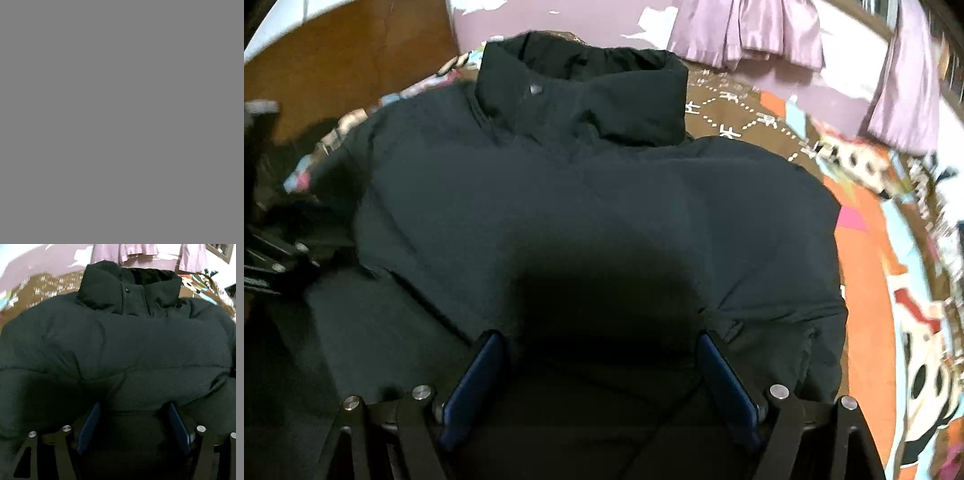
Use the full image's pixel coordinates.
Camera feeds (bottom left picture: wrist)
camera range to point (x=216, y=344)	4.7 inches
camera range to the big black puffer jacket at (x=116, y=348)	4.7 inches
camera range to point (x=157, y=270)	8.8 inches
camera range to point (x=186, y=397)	3.9 inches
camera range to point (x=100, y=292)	7.5 inches
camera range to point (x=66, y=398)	4.0 inches
